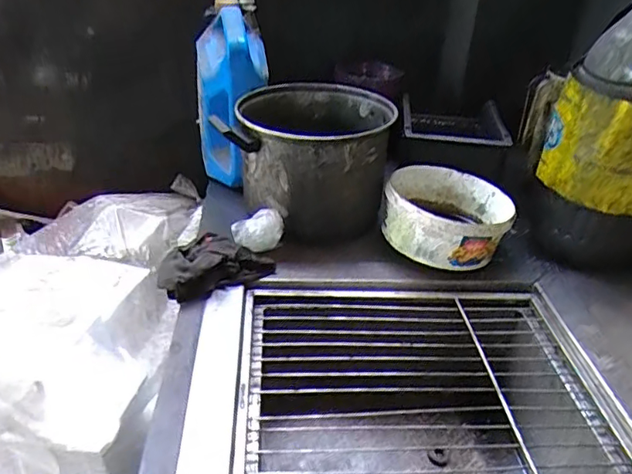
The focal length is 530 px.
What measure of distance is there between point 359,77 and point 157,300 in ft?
2.048

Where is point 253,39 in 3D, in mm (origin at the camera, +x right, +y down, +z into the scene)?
(-111, -352, 938)

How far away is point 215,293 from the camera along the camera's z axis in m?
0.723

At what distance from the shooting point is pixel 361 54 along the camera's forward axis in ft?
4.101

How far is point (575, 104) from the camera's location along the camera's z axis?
2.430ft

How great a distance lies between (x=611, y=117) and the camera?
69.2cm

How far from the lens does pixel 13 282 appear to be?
949 millimetres

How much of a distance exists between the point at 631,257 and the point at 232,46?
70.7 cm

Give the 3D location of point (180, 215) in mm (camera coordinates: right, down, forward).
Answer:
(-313, -49, 1217)

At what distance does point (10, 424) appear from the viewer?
74.3cm

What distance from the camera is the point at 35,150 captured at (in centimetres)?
133.8

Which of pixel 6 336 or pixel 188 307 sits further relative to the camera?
pixel 6 336

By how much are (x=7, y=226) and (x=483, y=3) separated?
47.53 inches

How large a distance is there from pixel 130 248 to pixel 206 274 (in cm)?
52.3

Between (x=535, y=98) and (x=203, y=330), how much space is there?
66.6cm

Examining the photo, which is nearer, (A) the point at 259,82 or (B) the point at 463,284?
(B) the point at 463,284

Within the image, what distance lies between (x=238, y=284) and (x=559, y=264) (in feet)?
1.662

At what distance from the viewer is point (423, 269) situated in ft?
2.673

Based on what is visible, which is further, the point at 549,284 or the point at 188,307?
the point at 549,284

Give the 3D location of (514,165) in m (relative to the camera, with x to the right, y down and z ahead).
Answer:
(0.356, -0.128, 0.943)

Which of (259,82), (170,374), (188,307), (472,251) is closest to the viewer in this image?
(170,374)

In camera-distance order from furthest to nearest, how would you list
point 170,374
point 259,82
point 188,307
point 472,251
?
point 259,82
point 472,251
point 188,307
point 170,374

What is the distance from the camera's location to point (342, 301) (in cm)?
75.6
